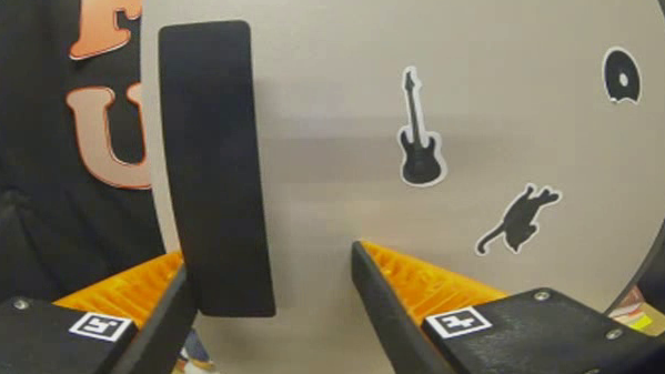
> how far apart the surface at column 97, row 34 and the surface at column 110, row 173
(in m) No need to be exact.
Straight line: 0.38 metres.
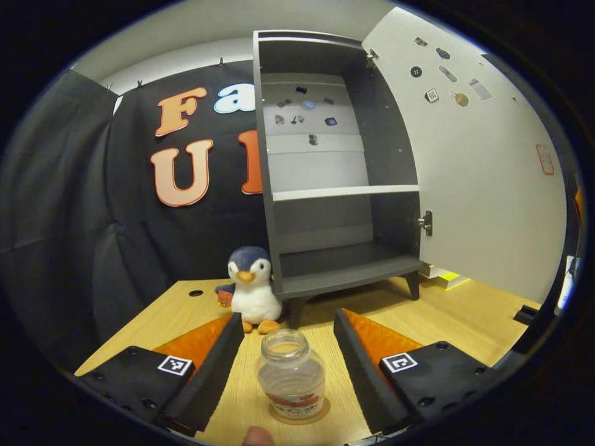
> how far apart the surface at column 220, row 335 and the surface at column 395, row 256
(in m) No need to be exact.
Straight line: 0.51 metres.
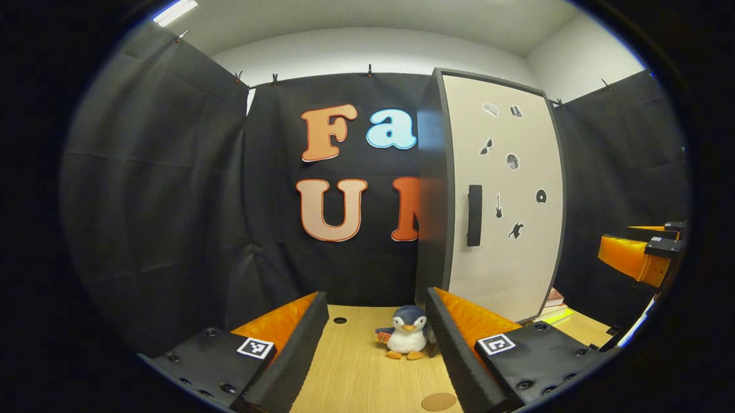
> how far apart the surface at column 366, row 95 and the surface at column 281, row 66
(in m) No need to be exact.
Straight line: 0.67 metres.
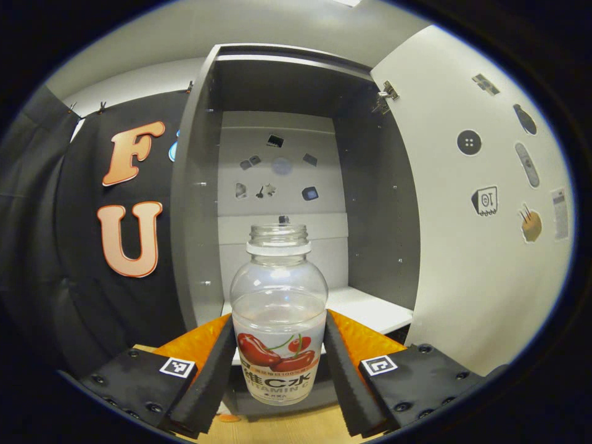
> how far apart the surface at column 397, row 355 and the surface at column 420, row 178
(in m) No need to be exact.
Straight line: 0.33 metres.
